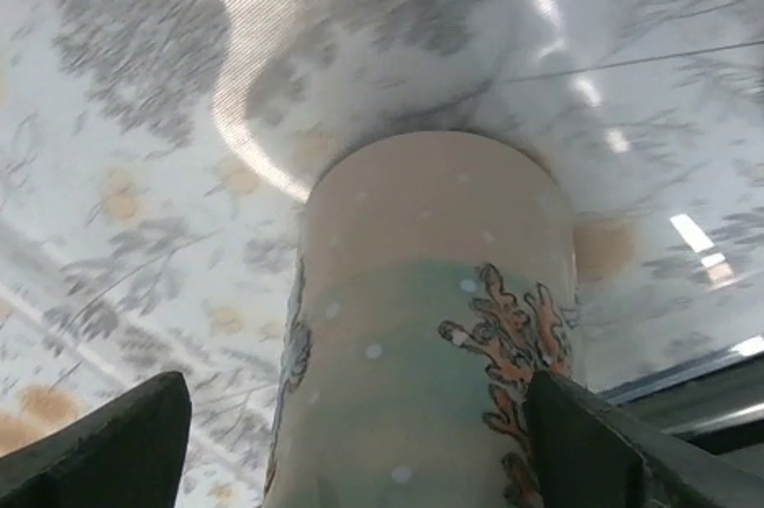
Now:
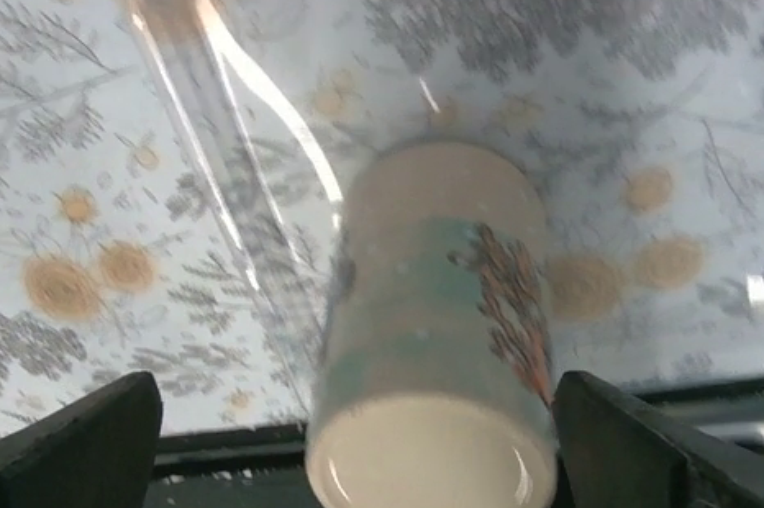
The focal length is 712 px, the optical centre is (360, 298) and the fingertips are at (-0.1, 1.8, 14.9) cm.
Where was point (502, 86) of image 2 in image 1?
[282, 126]
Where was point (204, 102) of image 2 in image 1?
[10, 244]
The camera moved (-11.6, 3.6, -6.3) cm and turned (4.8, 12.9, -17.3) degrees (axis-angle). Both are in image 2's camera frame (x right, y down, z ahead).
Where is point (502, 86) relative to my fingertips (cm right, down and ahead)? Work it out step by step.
Same point in image 1: (282, 126)
Lens distortion: small
Without the rotation = (282, 126) rotated by (-4.8, -12.9, 17.3) degrees = (167, 141)
Disparity in x = 167 - 502 = -335 px
Pixels from centre = 167 - 360 = -193 px
Depth = (focal length * move right - pixels from centre * move ahead) / disparity = (712 * (-11.6) - (-193) * (-6.3)) / (-335) = (-8259.2 - 1215.9) / (-335) = -9475.1 / (-335) = 28.3 cm
Right of the camera = (x - centre x) * depth / focal length = (502 - 360) * 28.3 / 712 = 5.6 cm
Down from the camera = (y - centre y) * depth / focal length = (86 - 298) * 28.3 / 712 = -8.4 cm
Offset = (right, down, depth) - fingertips = (5.6, -8.4, 28.3) - (-0.1, 1.8, 14.9) = (5.7, -10.2, 13.4) cm
Between the fingers? no
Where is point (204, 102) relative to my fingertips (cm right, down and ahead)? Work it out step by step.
Same point in image 1: (10, 244)
Lens distortion: small
Without the rotation = (10, 244) rotated by (-4.8, -12.9, 17.3) degrees = (-181, 157)
Disparity in x = -181 - 204 = -385 px
Pixels from centre = -181 - 360 = -541 px
Depth = (focal length * move right - pixels from centre * move ahead) / disparity = (712 * (-11.6) - (-541) * (-6.3)) / (-385) = (-8259.2 - 3408.3) / (-385) = -11667.5 / (-385) = 30.3 cm
Right of the camera = (x - centre x) * depth / focal length = (204 - 360) * 30.3 / 712 = -6.6 cm
Down from the camera = (y - centre y) * depth / focal length = (102 - 298) * 30.3 / 712 = -8.3 cm
Offset = (right, down, depth) - fingertips = (-6.6, -8.3, 30.3) - (-0.1, 1.8, 14.9) = (-6.5, -10.1, 15.4) cm
Between the fingers? no
